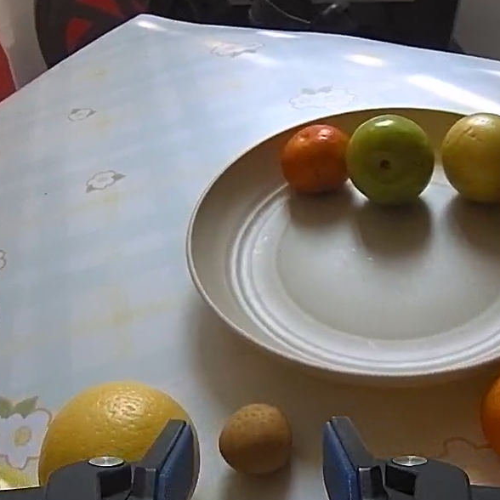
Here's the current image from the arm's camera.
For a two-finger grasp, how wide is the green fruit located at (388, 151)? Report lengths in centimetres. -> About 4.4 cm
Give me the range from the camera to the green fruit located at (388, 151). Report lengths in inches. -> About 12.0 in
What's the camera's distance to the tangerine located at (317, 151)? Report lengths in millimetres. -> About 332 mm
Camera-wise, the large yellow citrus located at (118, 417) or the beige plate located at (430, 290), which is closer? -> The large yellow citrus
